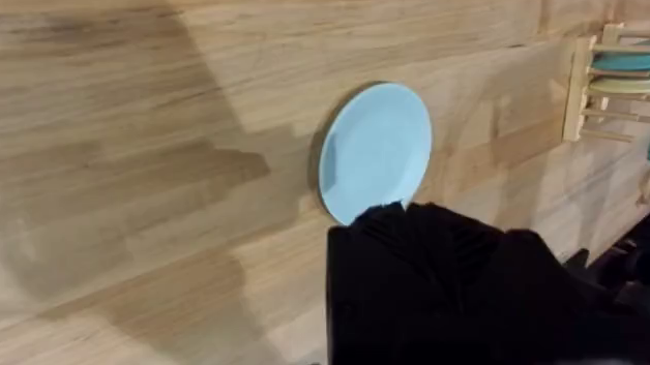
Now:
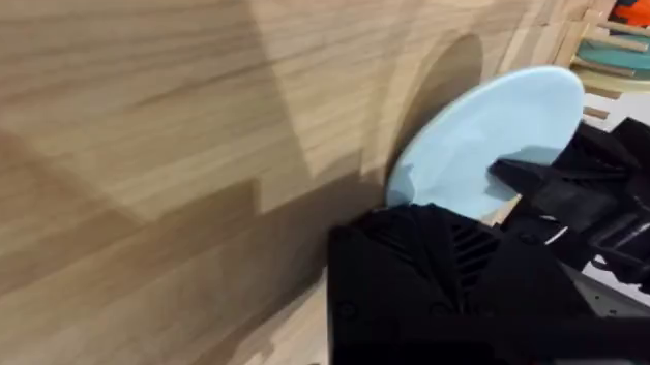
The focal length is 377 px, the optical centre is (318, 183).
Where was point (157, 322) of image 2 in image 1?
[176, 214]
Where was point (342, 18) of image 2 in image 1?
[259, 66]
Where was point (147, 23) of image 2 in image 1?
[156, 77]
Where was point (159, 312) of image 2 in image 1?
[177, 209]
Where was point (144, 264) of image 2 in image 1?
[166, 179]
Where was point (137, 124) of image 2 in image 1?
[156, 115]
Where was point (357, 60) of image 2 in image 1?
[278, 86]
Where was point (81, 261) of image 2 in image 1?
[138, 169]
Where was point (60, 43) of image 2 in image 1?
[127, 86]
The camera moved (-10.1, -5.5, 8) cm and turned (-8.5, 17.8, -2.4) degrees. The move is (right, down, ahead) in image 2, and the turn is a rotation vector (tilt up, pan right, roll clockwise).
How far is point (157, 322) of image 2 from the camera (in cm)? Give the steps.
Same point in image 1: (176, 214)
Lens distortion: small
Without the rotation = (176, 214) rotated by (8.5, -17.8, 2.4) degrees = (18, 148)
Shift in y = 148 - 322 = -174 px
Pixels from centre = 148 - 183 = -35 px
Depth = (focal length * move down - pixels from centre * move ahead) / shift = (377 * (-5.5) - (-35) * 8) / (-174) = (-2073.5 - (-280)) / (-174) = -1793.5 / (-174) = 10.3 cm
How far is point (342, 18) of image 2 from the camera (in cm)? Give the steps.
Same point in image 1: (259, 66)
Lens distortion: small
Without the rotation = (259, 66) rotated by (8.5, -17.8, 2.4) degrees = (127, -22)
Shift in x = 127 - 342 = -215 px
Pixels from centre = 127 - 318 = -191 px
Depth = (focal length * move right - pixels from centre * move ahead) / shift = (377 * (-10.1) - (-191) * 8) / (-215) = (-3807.7 - (-1528)) / (-215) = -2279.7 / (-215) = 10.6 cm
